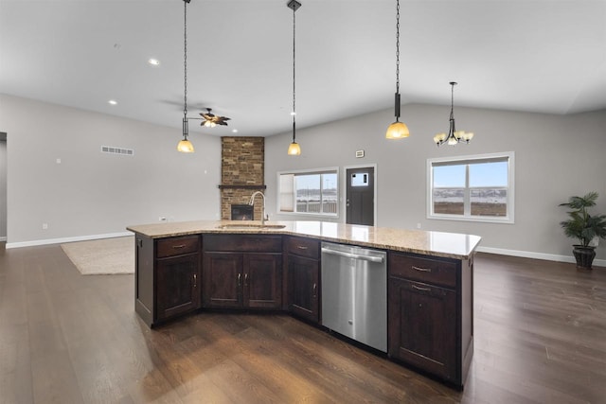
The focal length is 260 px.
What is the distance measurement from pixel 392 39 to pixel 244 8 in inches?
70.5

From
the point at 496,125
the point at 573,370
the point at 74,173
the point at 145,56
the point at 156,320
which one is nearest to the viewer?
the point at 573,370

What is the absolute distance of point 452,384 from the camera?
165cm

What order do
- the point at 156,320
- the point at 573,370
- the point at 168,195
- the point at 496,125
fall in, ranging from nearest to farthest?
the point at 573,370 < the point at 156,320 < the point at 496,125 < the point at 168,195

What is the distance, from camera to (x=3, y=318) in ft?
8.11

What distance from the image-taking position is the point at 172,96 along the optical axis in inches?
214

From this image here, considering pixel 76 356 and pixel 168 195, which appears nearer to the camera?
pixel 76 356

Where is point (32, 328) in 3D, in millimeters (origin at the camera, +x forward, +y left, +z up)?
(2299, 2373, -1114)

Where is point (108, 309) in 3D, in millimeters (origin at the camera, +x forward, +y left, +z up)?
(2699, 2006, -1113)

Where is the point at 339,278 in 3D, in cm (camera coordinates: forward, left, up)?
(215, -30, -63)

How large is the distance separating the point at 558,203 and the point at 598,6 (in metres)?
3.67

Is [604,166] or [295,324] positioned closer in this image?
[295,324]

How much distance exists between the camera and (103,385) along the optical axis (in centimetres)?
163

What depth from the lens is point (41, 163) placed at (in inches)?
228

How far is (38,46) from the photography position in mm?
3643

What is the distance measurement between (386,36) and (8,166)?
297 inches

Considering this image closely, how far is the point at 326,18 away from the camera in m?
2.98

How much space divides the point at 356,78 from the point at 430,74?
1.16 meters

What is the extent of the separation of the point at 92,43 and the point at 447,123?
249 inches

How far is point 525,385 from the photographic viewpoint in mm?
1663

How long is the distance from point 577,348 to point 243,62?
495cm

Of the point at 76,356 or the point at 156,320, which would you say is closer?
the point at 76,356

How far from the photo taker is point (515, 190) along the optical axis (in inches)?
197
